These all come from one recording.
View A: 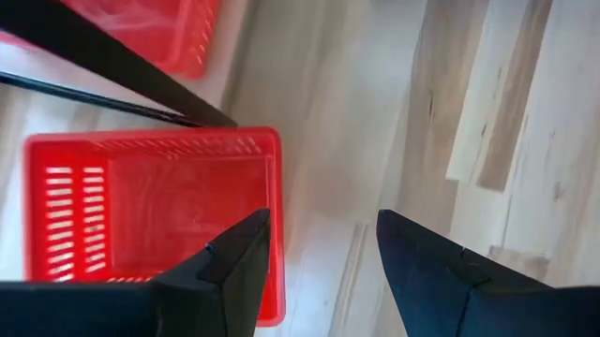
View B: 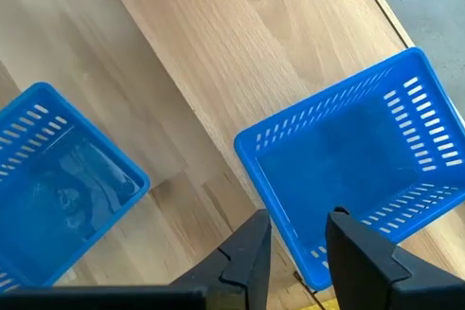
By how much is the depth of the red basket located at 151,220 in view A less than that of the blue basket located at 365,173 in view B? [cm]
4.4
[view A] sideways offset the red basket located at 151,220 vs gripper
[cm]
12.4 left
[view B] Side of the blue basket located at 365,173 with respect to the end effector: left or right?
right
